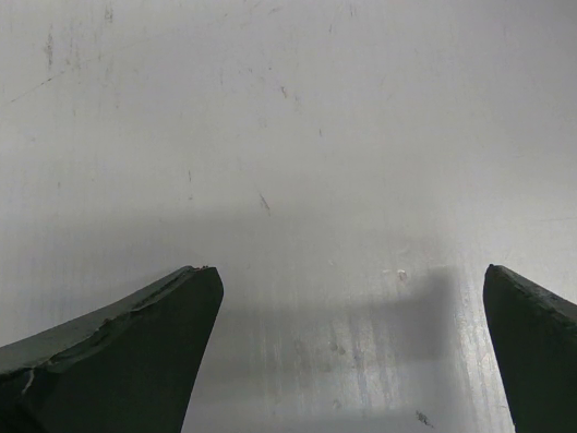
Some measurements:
Input: distance camera the surface at (x=563, y=277)
Output: 0.153 m
Input: What's the depth to the surface at (x=544, y=149)?
Output: 0.166 m
Input: I'd like the distance from the camera to the surface at (x=169, y=269).
Output: 0.163 m
Input: The surface at (x=511, y=74) is how far from the camera?
Output: 0.175 m
Input: Is the surface at (x=313, y=323) farther from the camera than the surface at (x=91, y=52)? Return a boolean.
Output: false
Input: How far back from the lens is the surface at (x=566, y=184)?
Output: 0.162 m
